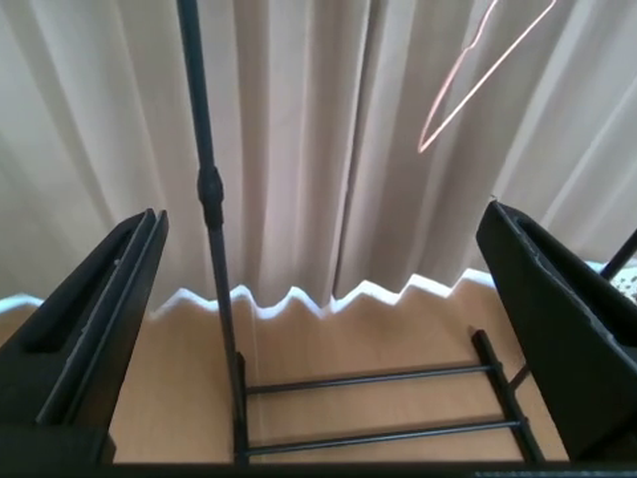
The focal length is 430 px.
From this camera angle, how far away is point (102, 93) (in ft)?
2.816

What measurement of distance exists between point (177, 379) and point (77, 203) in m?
0.570

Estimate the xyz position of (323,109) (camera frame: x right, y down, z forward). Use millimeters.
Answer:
(8, -286, 969)

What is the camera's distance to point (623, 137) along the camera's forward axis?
1.194 m

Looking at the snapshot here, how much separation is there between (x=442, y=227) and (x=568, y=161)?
1.219ft

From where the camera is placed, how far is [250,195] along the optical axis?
110.8 centimetres

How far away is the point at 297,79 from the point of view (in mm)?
910

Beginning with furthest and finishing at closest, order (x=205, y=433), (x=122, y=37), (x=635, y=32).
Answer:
(x=205, y=433), (x=635, y=32), (x=122, y=37)

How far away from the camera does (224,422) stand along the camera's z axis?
1.177 metres

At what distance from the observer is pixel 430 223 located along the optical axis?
135.7 cm

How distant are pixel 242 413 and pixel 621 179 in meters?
1.234

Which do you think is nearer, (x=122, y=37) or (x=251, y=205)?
(x=122, y=37)

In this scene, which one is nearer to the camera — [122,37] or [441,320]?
[122,37]

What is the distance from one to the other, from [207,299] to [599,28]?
4.057ft

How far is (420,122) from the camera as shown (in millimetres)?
1037

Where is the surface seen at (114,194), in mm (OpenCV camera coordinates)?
(-502, -110, 1043)

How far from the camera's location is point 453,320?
146.4cm

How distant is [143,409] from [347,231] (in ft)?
2.467

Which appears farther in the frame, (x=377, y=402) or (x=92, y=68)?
(x=377, y=402)

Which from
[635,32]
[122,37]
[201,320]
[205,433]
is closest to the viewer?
[122,37]

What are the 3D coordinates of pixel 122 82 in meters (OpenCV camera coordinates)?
(-0.395, -0.315, 0.854)

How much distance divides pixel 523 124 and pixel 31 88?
3.579 feet

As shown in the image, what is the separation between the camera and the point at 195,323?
139.0cm
